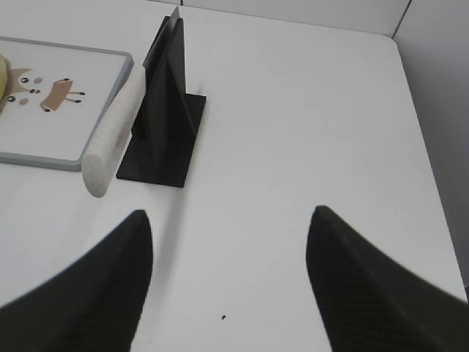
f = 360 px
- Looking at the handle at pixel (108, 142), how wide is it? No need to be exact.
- The handle at pixel (108, 142) is approximately 2 centimeters in width.
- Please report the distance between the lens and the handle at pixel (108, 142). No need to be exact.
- The depth of the handle at pixel (108, 142) is 25 centimeters.
